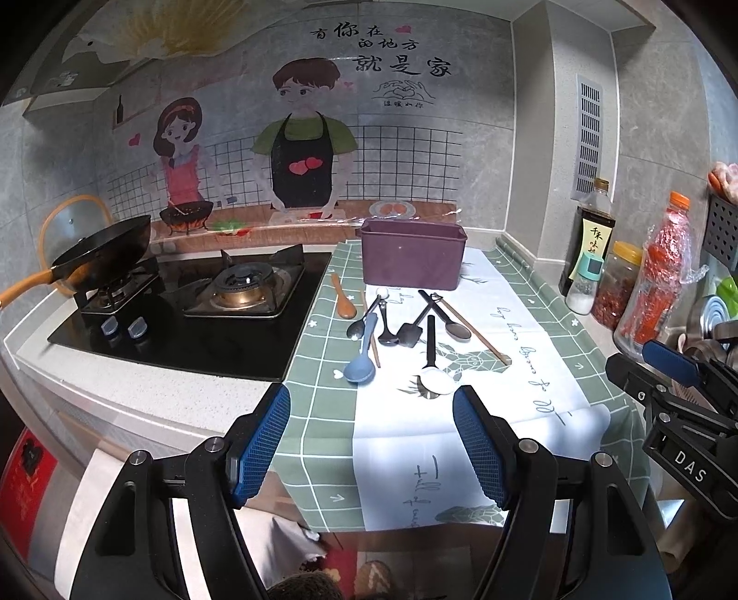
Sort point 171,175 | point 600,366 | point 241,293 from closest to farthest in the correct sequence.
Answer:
point 600,366 < point 241,293 < point 171,175

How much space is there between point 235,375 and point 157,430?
0.13m

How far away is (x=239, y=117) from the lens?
0.56 m

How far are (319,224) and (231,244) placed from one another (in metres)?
0.27

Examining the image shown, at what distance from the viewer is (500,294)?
1.682 feet

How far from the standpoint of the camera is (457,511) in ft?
0.92

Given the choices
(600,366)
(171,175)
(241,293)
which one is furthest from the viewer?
(171,175)

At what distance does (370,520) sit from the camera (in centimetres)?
27.9

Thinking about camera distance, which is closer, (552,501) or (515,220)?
(552,501)

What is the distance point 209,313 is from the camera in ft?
1.43

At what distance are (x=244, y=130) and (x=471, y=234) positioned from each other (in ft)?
2.20

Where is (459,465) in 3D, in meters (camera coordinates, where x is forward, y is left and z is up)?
(0.237, -0.087, -0.149)

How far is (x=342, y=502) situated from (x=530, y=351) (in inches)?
12.78

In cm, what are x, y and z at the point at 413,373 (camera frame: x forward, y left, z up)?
(34.4, -5.4, -7.6)

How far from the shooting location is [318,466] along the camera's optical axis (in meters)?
0.24

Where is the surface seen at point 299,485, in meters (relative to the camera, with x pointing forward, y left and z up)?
(0.253, 0.075, -0.183)

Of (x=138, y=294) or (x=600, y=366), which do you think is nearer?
(x=600, y=366)

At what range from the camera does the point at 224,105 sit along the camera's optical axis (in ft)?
1.74

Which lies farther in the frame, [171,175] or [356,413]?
[171,175]

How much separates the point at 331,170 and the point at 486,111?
0.43 meters

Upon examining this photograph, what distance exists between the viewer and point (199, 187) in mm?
655

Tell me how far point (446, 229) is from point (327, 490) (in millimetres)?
485

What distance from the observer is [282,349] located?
376mm
